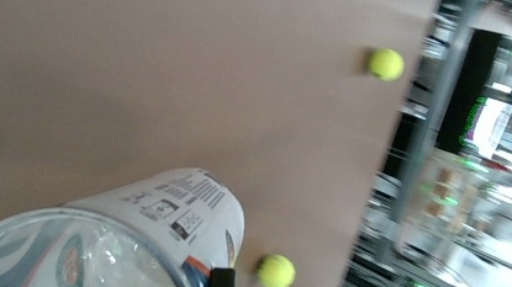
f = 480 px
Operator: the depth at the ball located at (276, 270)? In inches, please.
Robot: around 35.6 in
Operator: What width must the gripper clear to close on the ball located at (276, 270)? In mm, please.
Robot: around 73 mm
